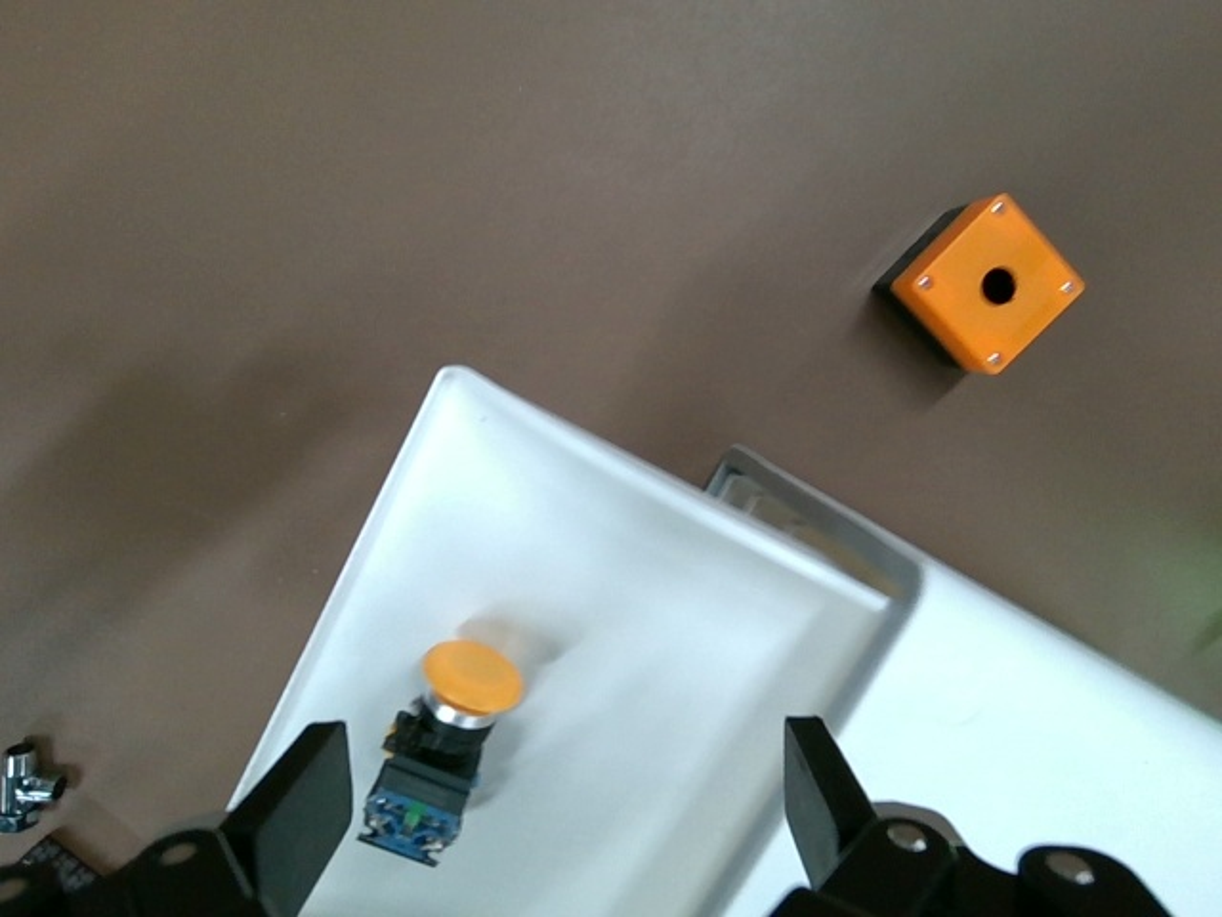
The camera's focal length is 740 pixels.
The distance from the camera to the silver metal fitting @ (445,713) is 26.1 centimeters.
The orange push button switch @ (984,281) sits 43.0 centimeters from the camera.
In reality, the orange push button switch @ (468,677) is 3.7 centimeters wide.
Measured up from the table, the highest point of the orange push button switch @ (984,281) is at 6.3 centimeters.
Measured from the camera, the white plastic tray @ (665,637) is 29.4 centimeters away.
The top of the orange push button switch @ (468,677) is 25.6 centimeters above the table.
